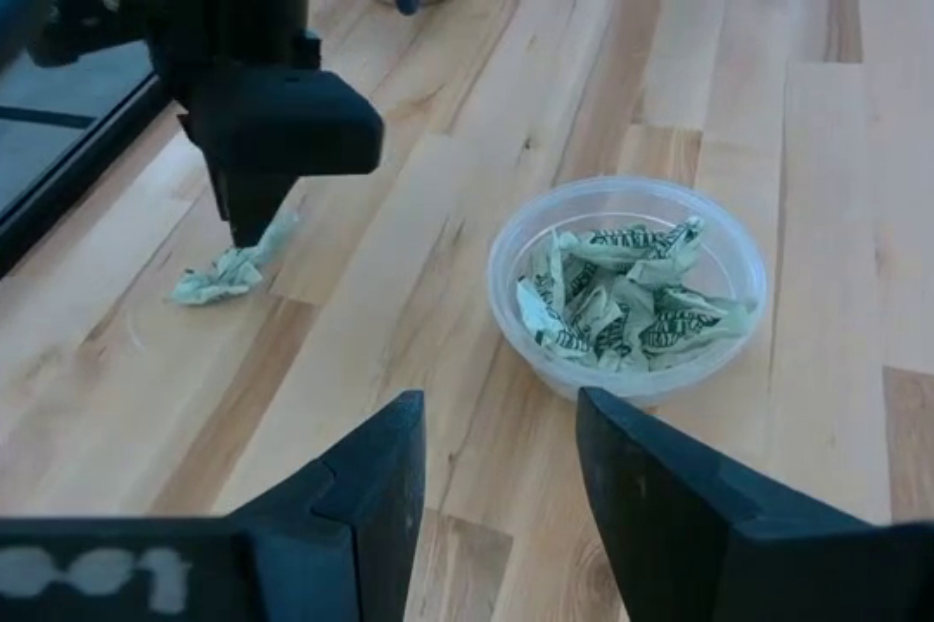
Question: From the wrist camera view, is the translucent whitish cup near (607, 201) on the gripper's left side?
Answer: No

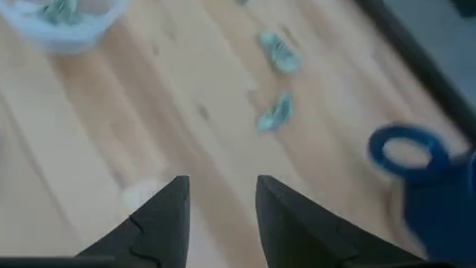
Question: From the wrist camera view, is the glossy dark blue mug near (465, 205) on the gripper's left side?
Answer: No

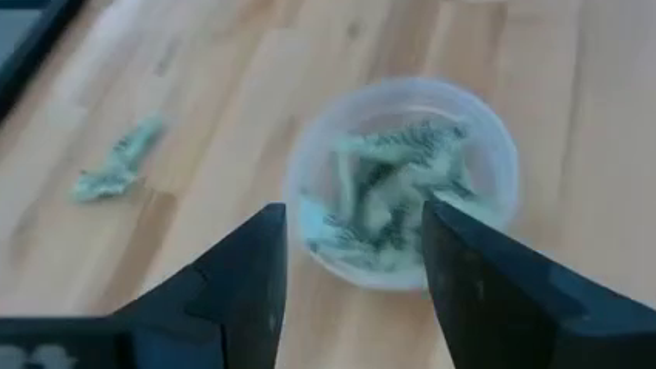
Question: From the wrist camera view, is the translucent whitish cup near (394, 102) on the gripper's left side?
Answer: No

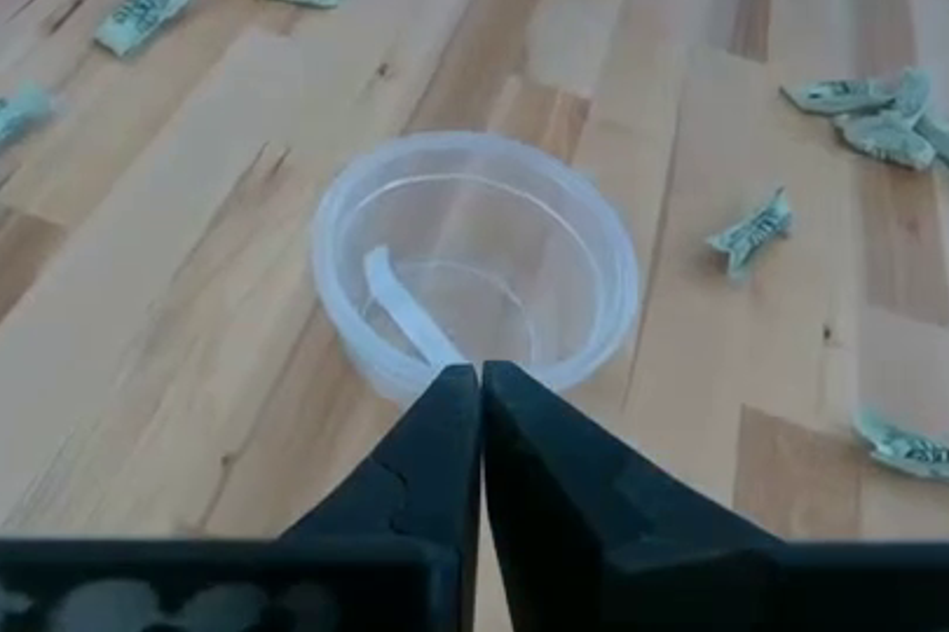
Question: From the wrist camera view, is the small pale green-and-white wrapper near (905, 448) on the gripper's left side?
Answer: No

